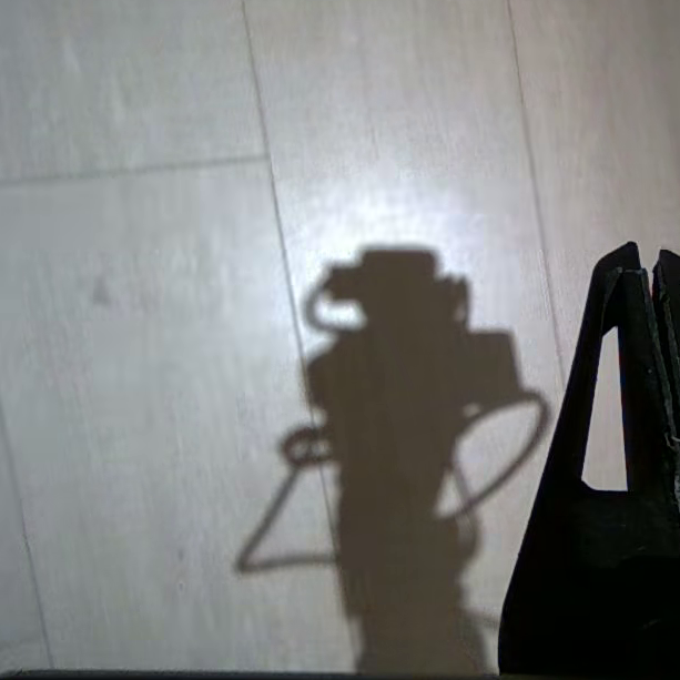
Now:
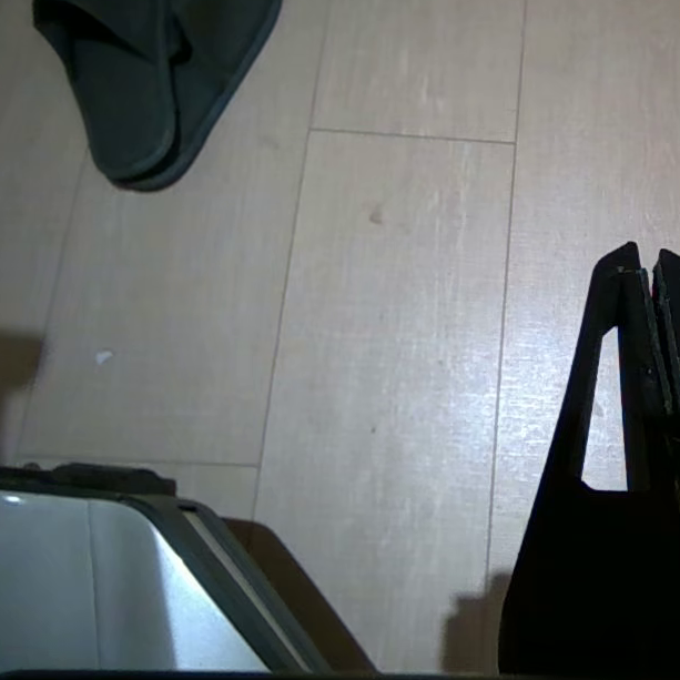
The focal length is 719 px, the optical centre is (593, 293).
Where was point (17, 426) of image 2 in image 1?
out of view
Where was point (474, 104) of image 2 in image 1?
[195, 110]
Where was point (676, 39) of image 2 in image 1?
out of view
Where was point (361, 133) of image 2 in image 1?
[39, 181]
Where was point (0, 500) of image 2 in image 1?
out of view
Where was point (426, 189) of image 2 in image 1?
[160, 243]
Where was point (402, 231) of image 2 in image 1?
[143, 307]
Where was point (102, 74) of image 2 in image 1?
out of view
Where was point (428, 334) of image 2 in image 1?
[217, 428]
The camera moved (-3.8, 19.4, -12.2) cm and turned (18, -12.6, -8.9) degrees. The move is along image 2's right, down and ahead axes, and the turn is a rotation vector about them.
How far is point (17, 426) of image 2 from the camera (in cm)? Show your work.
Match in image 1: out of view, so can't triangulate
Depth by eye ≈ 59.5 cm
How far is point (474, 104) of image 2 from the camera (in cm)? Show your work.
Match in image 1: (195, 110)
Lens distortion: small
Corrected for the turn = (195, 110) rotated by (-18, 12.6, 8.9) degrees = (404, 305)
Parallax in y = 305 − 104 = 201 px
Pixels from centre = 305 − 293 = 12 px
Depth = (focal length × move down − pixels from centre × move ahead) ÷ parallax = (719 × 19.4 − 12 × (-12.2)) ÷ 201 = (13948.6 − (-146.4)) ÷ 201 = 14095 ÷ 201 = 70.1 cm
